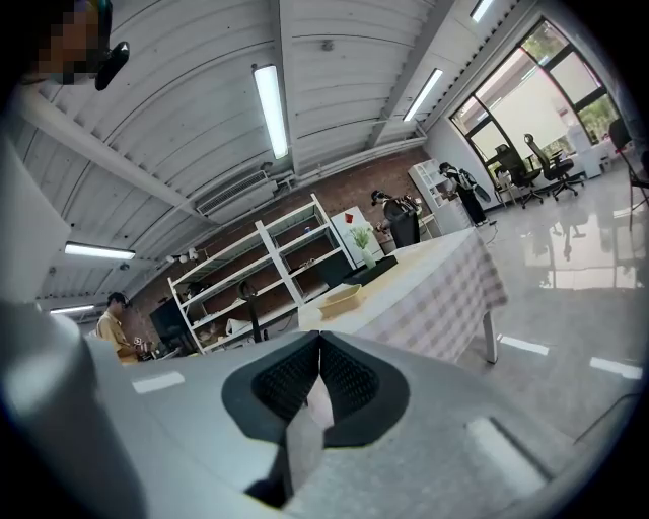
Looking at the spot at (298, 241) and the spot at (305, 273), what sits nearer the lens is the spot at (298, 241).
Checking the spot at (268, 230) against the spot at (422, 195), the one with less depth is the spot at (268, 230).
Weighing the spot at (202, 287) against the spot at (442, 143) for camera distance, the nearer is the spot at (202, 287).
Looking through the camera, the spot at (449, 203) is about 2.63 m away.
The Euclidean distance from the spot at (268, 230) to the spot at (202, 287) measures 1.56 m.
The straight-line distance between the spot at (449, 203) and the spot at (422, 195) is 0.75 m.
